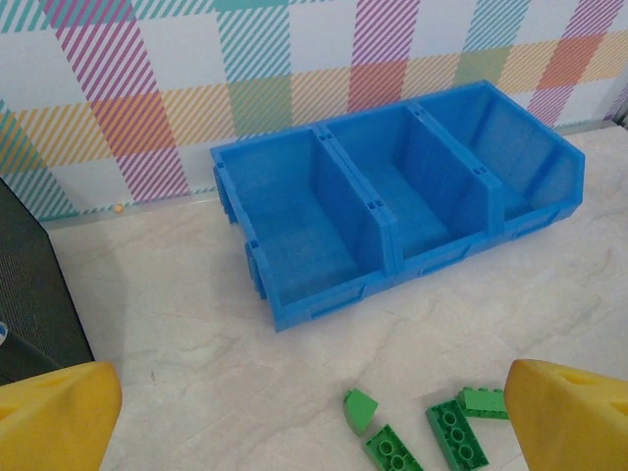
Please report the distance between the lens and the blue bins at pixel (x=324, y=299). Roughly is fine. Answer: 17 in, roughly.
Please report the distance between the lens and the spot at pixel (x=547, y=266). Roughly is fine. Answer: 21 in, roughly.
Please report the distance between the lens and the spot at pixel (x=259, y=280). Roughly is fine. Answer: 17 in, roughly.
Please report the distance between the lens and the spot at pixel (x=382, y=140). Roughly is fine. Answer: 24 in, roughly.
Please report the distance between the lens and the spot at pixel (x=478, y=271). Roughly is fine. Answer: 21 in, roughly.
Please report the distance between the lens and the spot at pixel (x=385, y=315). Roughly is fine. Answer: 19 in, roughly.
